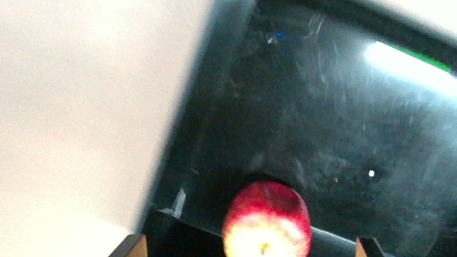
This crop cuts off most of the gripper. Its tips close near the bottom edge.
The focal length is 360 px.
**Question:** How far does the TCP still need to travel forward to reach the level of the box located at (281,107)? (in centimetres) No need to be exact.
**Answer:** 13 cm.

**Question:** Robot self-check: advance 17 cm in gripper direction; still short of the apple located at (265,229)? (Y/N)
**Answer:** N.

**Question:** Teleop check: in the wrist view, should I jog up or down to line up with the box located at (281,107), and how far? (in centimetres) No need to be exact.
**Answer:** Up: 6 cm.

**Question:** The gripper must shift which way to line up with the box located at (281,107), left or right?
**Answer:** Right.

